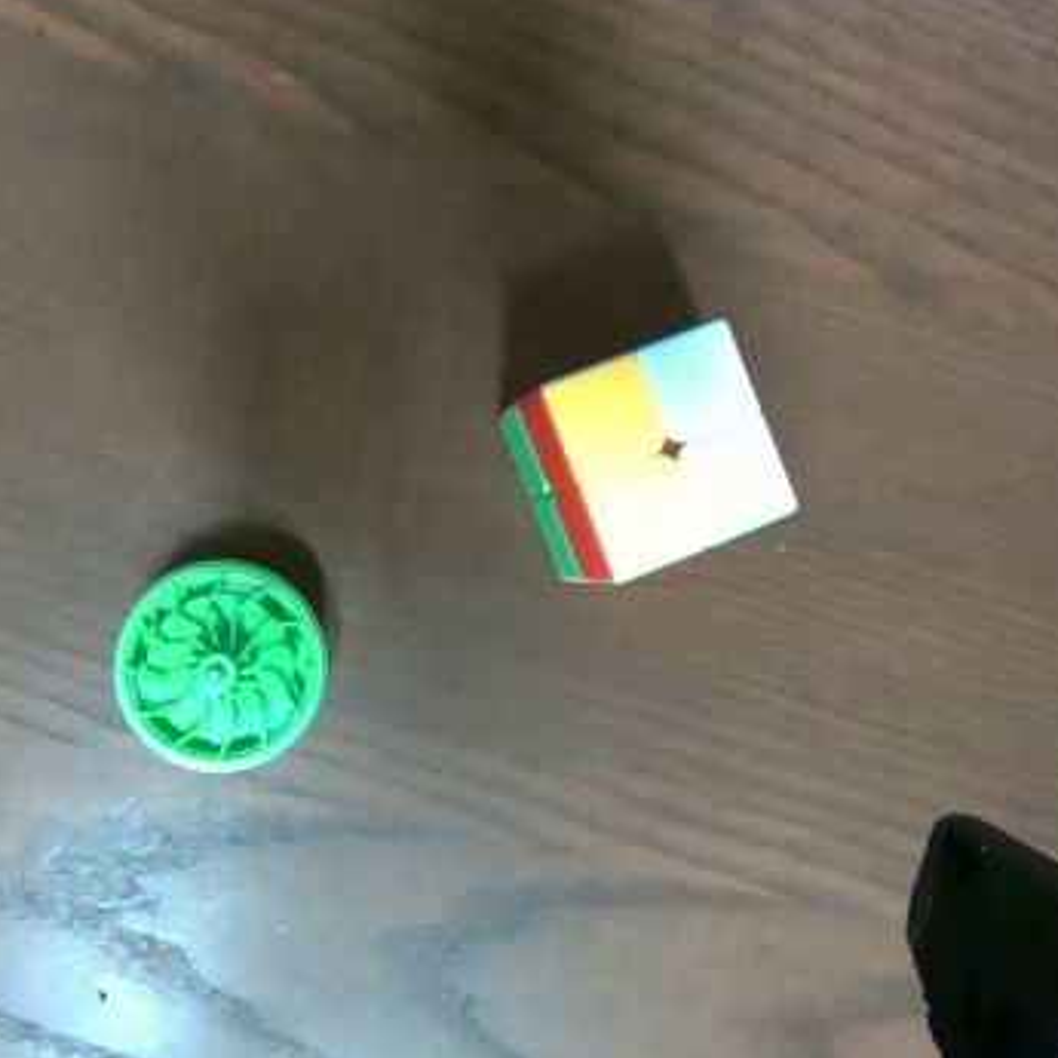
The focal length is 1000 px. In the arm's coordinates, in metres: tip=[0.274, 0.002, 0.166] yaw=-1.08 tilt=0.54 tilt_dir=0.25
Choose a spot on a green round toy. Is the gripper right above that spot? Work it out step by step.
Green round toy: pixel (222, 648)
Where the gripper would land: (327, 686)
Offset right in the image ~ -0.027 m
Offset up in the image ~ 0.012 m
Image right, in the arm's axes = (cos(yaw), sin(yaw)) = (cos(-1.08), sin(-1.08)) = (0.471, -0.882)
Image up, in the arm's axes = (-sin(yaw), cos(yaw)) = (0.882, 0.471)
Move = offset right * image right + offset up * image up = -0.027 * (0.471, -0.882) + 0.012 * (0.882, 0.471) = (-0.002, 0.029) m
Goal = tip + move = (0.274, 0.002) + (-0.002, 0.029) = (0.272, 0.031) m
Distance to move = sqrt((-0.002)**2 + 0.029**2) = 0.029 m
Lined up (within 0.02 m)? 0.029 >= 0.02, so no
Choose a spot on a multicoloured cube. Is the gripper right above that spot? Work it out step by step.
Multicoloured cube: pixel (639, 440)
Where the gripper would land: (327, 686)
Offset right in the image ~ 0.068 m
Offset up in the image ~ 0.062 m
Image right, in the arm's axes = (cos(yaw), sin(yaw)) = (cos(-1.08), sin(-1.08)) = (0.471, -0.882)
Image up, in the arm's axes = (-sin(yaw), cos(yaw)) = (0.882, 0.471)
Move = offset right * image right + offset up * image up = 0.068 * (0.471, -0.882) + 0.062 * (0.882, 0.471) = (0.087, -0.031) m
Goal = tip + move = (0.274, 0.002) + (0.087, -0.031) = (0.361, -0.029) m
Distance to move = sqrt(0.087**2 + (-0.031)**2) = 0.092 m
Lined up (within 0.02 m)? 0.092 >= 0.02, so no
